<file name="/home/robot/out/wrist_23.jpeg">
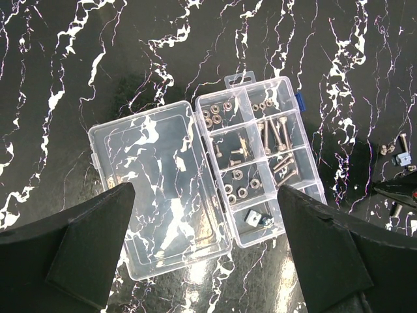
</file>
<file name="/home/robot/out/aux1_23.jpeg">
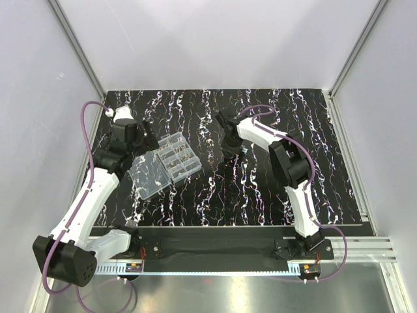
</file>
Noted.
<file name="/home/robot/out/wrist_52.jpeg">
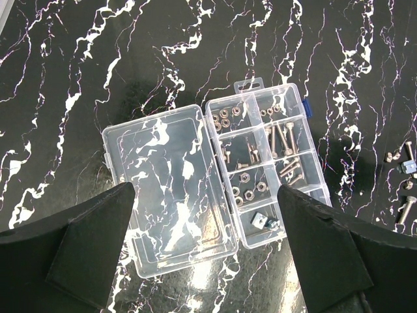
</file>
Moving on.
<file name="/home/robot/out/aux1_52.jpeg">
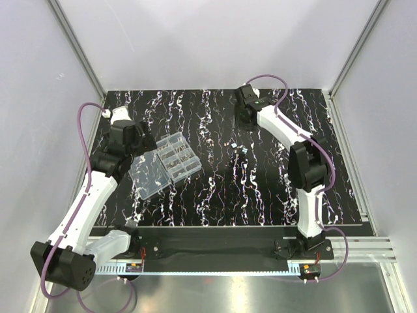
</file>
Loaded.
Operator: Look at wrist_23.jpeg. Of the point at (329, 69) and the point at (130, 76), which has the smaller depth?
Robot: the point at (130, 76)
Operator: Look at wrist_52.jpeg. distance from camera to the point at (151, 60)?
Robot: approx. 14.3 inches
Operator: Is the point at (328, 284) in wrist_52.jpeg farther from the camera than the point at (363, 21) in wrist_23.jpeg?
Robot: nope
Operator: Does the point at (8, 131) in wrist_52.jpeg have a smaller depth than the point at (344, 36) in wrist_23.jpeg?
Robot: yep
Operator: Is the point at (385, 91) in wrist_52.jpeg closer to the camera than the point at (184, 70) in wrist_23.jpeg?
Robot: nope
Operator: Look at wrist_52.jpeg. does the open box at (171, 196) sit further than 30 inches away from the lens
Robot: nope
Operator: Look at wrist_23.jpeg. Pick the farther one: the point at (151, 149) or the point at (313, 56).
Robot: the point at (313, 56)
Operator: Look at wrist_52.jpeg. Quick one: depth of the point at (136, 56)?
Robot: approx. 14.2 inches
